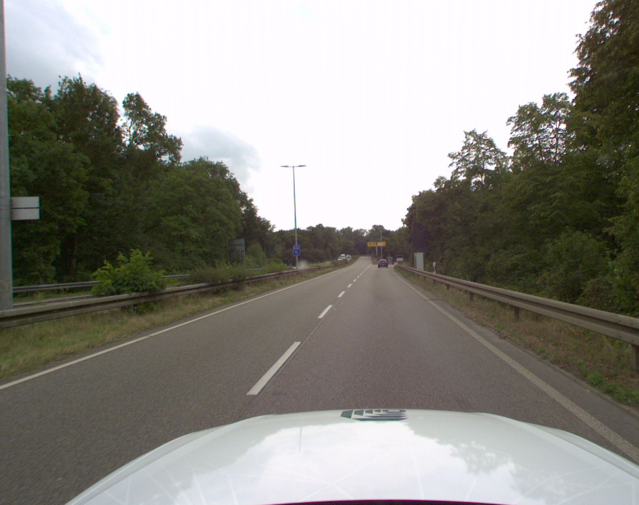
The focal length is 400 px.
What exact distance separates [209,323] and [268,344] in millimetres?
3301

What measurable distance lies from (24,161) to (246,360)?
24.4m

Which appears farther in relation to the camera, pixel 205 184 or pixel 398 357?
pixel 205 184

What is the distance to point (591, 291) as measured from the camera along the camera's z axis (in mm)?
12729

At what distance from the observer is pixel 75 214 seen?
28.2 meters

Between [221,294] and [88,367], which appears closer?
[88,367]

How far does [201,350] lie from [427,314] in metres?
5.93

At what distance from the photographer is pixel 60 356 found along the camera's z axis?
6.91 meters

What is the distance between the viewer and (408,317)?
9.97 m

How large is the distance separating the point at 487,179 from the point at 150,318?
38.0m

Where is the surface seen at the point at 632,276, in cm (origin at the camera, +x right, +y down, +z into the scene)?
(871, 66, 1005)

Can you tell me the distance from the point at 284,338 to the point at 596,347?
536cm

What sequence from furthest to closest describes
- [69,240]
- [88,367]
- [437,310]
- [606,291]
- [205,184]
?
[205,184] → [69,240] → [606,291] → [437,310] → [88,367]

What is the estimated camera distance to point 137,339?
27.1ft

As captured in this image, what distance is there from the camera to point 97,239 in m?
37.0

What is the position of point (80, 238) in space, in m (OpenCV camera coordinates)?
(-18.71, -1.02, 34.40)

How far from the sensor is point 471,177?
38.9 metres

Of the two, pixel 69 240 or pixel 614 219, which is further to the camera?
pixel 69 240

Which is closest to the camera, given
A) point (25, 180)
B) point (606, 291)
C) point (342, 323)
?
point (342, 323)

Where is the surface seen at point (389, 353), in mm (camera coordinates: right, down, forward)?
(1145, 1605, 6251)

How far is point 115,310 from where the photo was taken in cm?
1054

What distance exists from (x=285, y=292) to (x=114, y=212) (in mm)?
22236

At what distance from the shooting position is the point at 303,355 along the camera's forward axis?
636 centimetres
